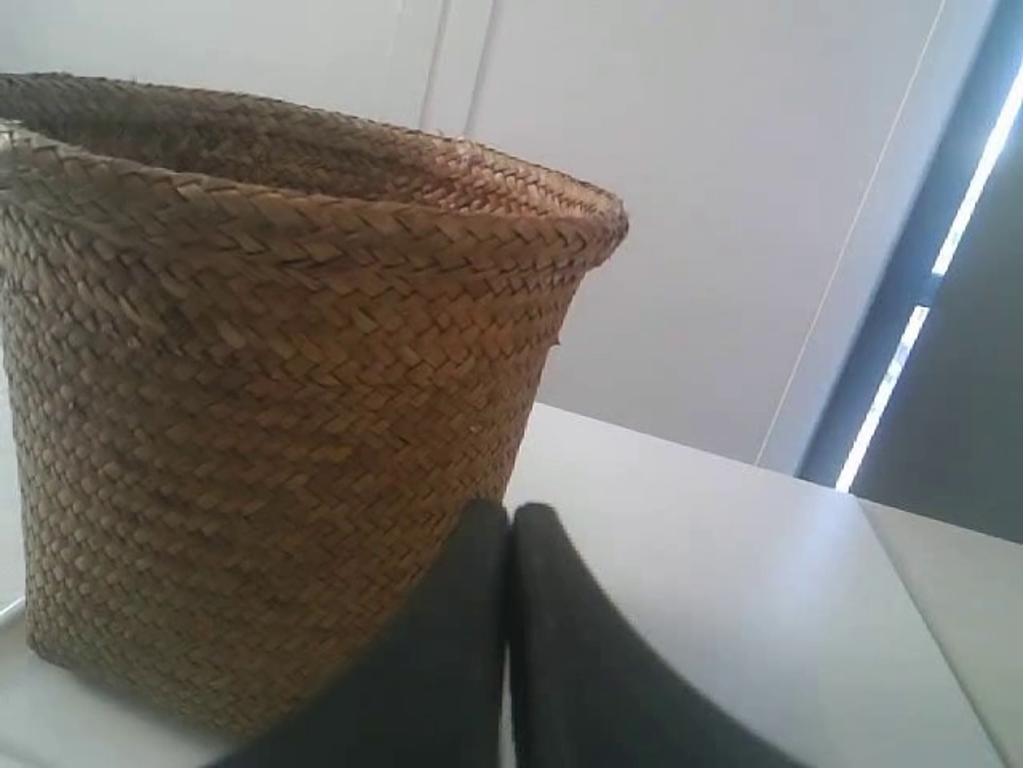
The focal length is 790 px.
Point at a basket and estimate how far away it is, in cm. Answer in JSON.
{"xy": [274, 402], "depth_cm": 25.2}
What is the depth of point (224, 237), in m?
0.22
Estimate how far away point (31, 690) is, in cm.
32.9
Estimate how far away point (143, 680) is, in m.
0.32
